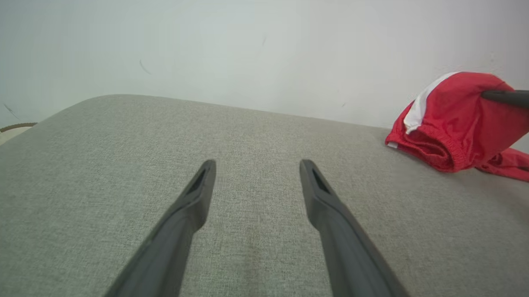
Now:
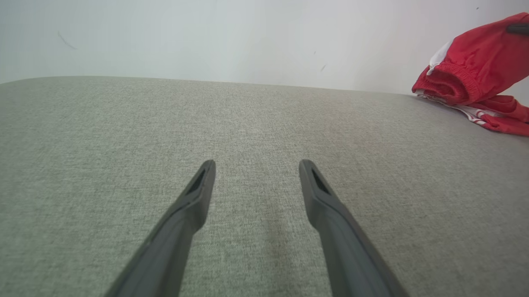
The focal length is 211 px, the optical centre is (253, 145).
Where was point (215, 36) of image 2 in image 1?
[256, 72]
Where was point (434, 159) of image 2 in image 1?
[416, 186]
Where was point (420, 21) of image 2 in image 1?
[435, 69]
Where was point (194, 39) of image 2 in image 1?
[239, 73]
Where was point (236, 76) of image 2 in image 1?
[269, 104]
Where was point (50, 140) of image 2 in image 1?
[153, 142]
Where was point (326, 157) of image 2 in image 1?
[330, 174]
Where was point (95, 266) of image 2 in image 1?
hidden
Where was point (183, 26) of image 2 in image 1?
[233, 63]
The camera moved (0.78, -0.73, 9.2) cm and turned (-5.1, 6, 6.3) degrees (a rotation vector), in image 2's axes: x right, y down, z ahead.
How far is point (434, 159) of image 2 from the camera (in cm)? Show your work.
Same point in image 1: (416, 186)
Lens distortion: too large to triangulate
Estimated depth ≈ 20.2 cm
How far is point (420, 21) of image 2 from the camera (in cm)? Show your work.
Same point in image 1: (435, 69)
Lens distortion: too large to triangulate
Estimated depth ≈ 48.6 cm
